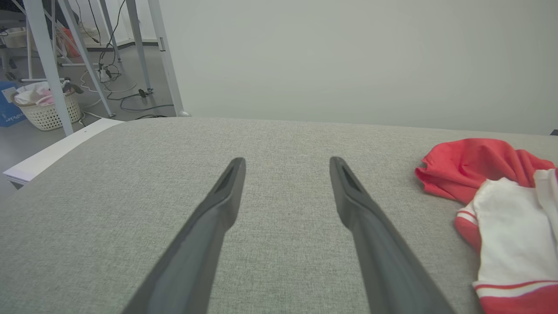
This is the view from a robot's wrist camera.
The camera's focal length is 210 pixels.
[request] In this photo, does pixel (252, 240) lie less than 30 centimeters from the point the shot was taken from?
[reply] yes
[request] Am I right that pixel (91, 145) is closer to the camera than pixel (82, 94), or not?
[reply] yes
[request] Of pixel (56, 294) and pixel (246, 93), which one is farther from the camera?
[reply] pixel (246, 93)
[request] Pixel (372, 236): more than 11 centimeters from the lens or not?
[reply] no
